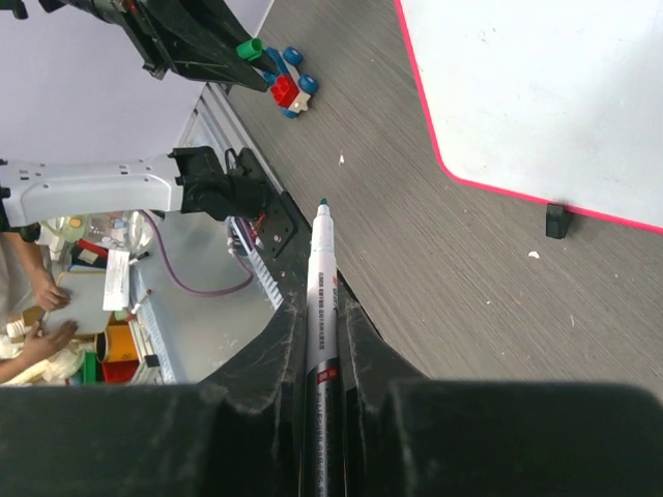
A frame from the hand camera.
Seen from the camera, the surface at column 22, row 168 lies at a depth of 49.9 cm.
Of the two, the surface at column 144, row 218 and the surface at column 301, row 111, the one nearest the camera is the surface at column 301, row 111.
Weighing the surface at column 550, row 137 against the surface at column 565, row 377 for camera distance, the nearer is the surface at column 550, row 137.
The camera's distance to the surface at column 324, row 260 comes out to 15.2 cm.
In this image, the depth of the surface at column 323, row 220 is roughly 17.0 cm.
